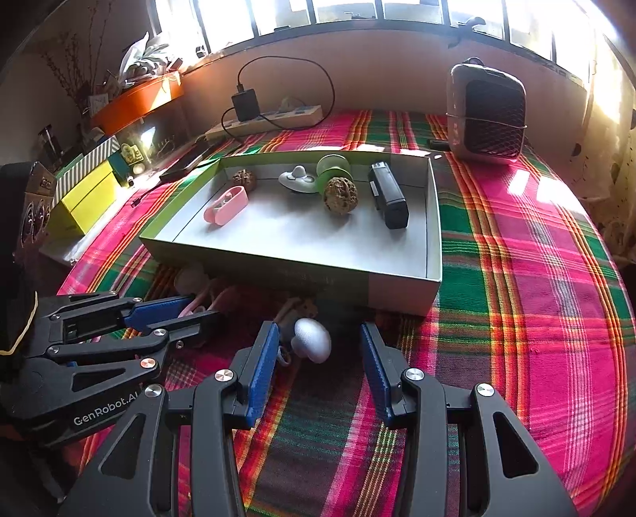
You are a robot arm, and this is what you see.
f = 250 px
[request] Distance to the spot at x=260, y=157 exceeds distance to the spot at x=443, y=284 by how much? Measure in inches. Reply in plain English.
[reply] 4.1 in.
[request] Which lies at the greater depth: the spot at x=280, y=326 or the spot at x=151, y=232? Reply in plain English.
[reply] That would be the spot at x=151, y=232.
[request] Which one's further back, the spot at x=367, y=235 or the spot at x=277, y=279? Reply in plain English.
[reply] I think the spot at x=367, y=235.
